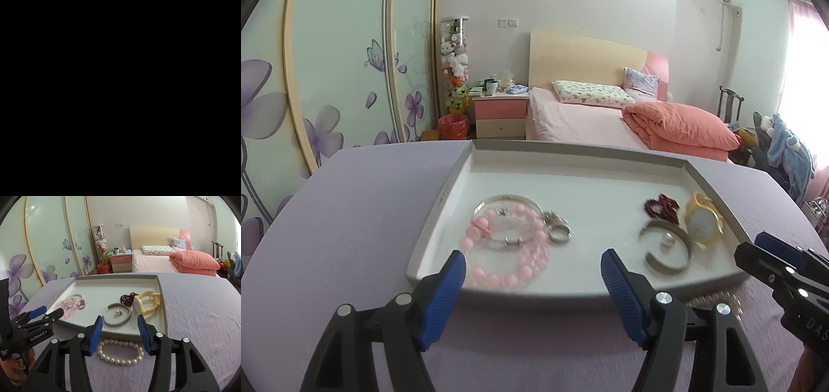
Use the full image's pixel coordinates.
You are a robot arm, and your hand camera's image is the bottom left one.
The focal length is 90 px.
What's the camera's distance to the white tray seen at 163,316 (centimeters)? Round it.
17 centimeters.
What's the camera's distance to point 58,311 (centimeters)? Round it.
15 centimeters.
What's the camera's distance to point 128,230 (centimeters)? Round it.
172 centimeters.
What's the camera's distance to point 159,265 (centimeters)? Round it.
117 centimeters.
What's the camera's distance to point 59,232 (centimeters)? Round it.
89 centimeters.
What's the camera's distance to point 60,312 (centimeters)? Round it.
15 centimeters.
